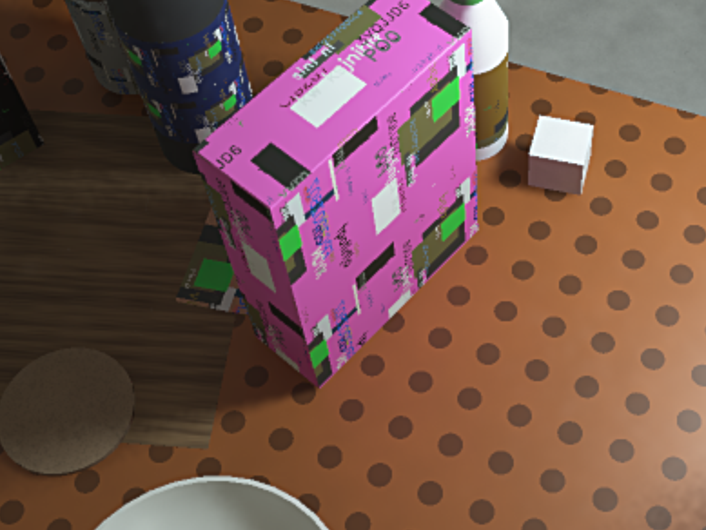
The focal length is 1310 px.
<question>how far between the coaster located at (66,412) and the spot at (222,84)
(A) 10 inches
(B) 15 inches
(C) 6 inches</question>
<answer>A</answer>
<question>Distance of the coaster located at (66,412) from the lens?
(A) 35 inches
(B) 9 inches
(C) 18 inches</question>
<answer>A</answer>
<question>Between the spot at (322,255) and the spot at (195,171), how far is it?
(A) 9 inches
(B) 6 inches
(C) 2 inches
(D) 3 inches</question>
<answer>A</answer>
<question>Which object lies further away from the lens, the spot at (645,274) or the spot at (273,207)?
(A) the spot at (645,274)
(B) the spot at (273,207)</question>
<answer>A</answer>
<question>How far does the camera sit from the spot at (323,429)?
(A) 34 inches
(B) 61 inches
(C) 108 inches
(D) 191 inches</question>
<answer>A</answer>
<question>Identify whichever of the spot at (322,255) and the spot at (222,84) lies farther from the camera.
(A) the spot at (222,84)
(B) the spot at (322,255)</question>
<answer>A</answer>
<question>Checking: how far is the spot at (195,171) from my camera right now?
(A) 39 inches
(B) 24 inches
(C) 10 inches
(D) 15 inches</question>
<answer>A</answer>
